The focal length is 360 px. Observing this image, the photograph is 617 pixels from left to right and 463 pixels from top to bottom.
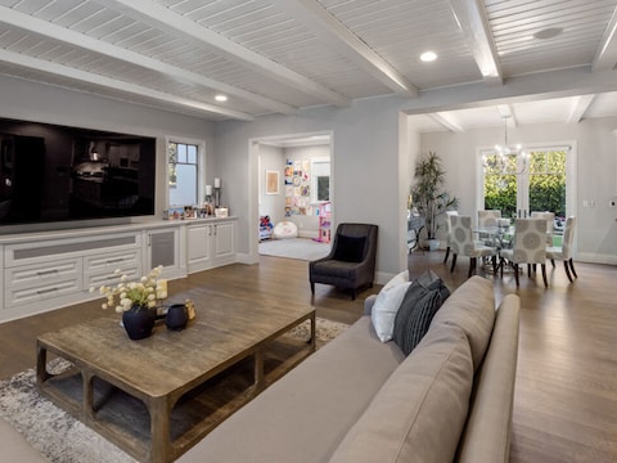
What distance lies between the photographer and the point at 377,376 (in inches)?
65.9

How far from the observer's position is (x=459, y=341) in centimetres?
124

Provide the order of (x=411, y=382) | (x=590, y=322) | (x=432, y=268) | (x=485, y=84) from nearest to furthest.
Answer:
(x=411, y=382) → (x=590, y=322) → (x=485, y=84) → (x=432, y=268)

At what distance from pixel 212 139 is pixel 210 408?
18.4 feet

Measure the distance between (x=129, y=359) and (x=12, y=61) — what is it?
3504 mm

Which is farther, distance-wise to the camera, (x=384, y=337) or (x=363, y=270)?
(x=363, y=270)

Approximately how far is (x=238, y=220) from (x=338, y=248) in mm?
2467

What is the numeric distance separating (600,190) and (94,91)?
27.7 ft

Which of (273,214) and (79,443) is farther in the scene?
(273,214)

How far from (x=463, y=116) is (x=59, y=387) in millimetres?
6790

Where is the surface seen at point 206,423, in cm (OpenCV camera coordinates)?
(-56, 108, 207)

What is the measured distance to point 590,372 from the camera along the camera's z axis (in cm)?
243

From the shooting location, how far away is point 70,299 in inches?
178

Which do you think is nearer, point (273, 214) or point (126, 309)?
point (126, 309)

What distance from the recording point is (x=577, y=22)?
8.82ft

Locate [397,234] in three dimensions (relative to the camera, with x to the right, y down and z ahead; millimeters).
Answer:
(1287, 47, 4949)

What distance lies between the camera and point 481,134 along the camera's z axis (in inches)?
292

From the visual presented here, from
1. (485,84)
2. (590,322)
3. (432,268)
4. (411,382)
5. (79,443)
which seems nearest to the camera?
(411,382)

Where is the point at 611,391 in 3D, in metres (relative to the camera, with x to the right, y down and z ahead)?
(2.03, 1.08, 2.18)

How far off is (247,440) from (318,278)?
3.39 metres

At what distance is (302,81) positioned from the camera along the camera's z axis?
4287 millimetres

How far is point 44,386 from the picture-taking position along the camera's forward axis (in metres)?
2.53

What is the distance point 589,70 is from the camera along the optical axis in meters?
3.50
